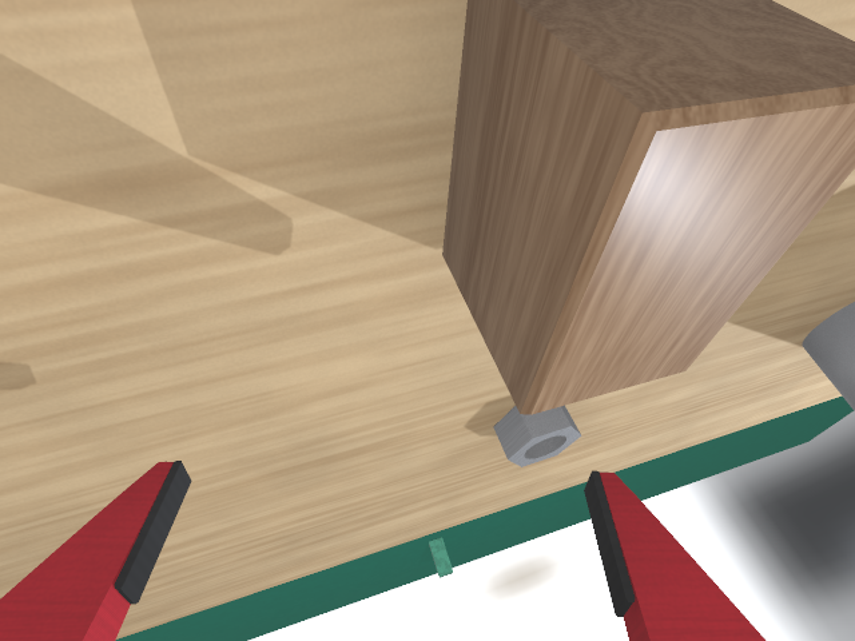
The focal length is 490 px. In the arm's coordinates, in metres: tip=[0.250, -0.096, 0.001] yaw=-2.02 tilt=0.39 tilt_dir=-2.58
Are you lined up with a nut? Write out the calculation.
Nut: at (535, 430)
Spot straight below the gripper: (349, 342)
Gap right in the picture: about 0.069 m
Gap up in the picture: about -0.076 m
Picture right, in the arm's axes = (cos(yaw), sin(yaw)) = (cos(-2.02), sin(-2.02)) = (-0.434, -0.901)
Picture up, in the arm's axes = (-sin(yaw), cos(yaw)) = (0.901, -0.434)
Move = gap right * picture right + gap up * picture up = 0.069 * (-0.434, -0.901) + (-0.076) * (0.901, -0.434) = (-0.098, -0.029) m
New position = tip + move = (0.250, -0.096) + (-0.098, -0.029) = (0.152, -0.125) m
Distance to move = sqrt((-0.098)^2 + (-0.029)^2) = 0.102 m
Lined up (within 0.02 m)? 0.102 >= 0.02, so no
